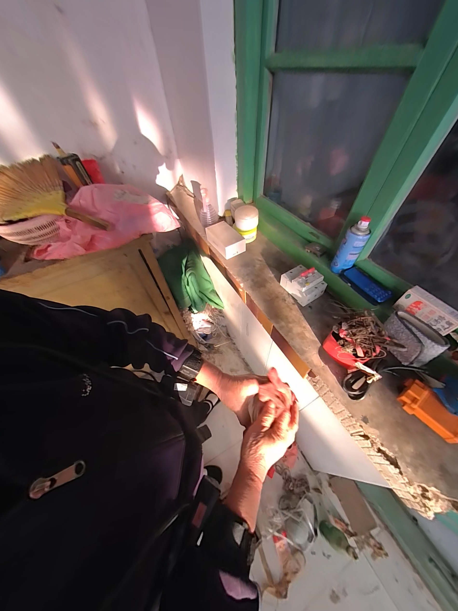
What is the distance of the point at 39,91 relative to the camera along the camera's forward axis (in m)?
0.76

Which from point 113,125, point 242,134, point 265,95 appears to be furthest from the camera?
point 113,125

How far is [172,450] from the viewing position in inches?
10.58

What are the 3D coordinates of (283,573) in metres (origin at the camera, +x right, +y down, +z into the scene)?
(0.232, 1.132, 0.814)

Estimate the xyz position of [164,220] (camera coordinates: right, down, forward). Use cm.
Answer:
(-23.3, -30.8, 70.0)

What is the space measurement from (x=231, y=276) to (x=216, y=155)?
421mm

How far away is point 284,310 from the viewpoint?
1.901 ft

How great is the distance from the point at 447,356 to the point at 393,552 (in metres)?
1.09

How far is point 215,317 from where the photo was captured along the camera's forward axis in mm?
1384

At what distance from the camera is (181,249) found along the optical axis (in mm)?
1226

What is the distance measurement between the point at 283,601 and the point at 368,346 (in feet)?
3.75

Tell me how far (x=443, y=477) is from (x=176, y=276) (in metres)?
1.18

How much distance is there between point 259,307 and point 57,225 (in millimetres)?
680

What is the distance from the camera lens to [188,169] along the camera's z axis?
122.8cm

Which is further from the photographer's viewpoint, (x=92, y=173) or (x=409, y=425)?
(x=92, y=173)

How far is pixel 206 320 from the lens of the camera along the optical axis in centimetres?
135.3

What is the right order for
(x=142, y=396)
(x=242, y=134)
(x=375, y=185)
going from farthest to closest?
(x=242, y=134), (x=375, y=185), (x=142, y=396)

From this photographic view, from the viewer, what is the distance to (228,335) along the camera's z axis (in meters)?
1.46

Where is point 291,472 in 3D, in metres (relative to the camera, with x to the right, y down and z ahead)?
(0.321, 0.862, 0.998)

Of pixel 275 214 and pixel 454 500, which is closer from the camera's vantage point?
pixel 454 500

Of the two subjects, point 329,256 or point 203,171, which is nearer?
point 329,256

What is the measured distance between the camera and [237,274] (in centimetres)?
68.8

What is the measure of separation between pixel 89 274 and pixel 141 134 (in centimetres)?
82.6
